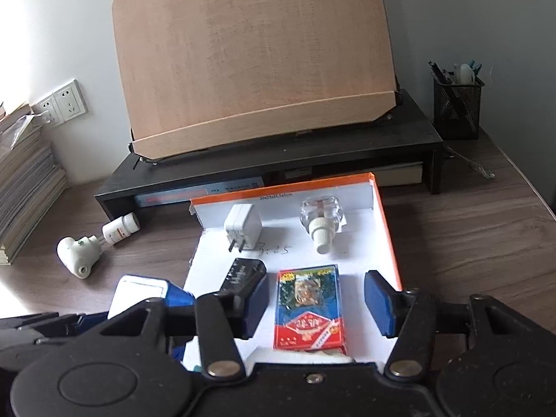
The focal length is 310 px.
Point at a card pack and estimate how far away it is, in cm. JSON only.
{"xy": [309, 306], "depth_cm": 26.1}
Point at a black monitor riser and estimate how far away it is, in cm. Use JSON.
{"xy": [271, 166], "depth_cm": 36.0}
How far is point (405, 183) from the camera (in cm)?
39.8
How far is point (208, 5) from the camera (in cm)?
33.8
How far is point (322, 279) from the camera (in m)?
0.282
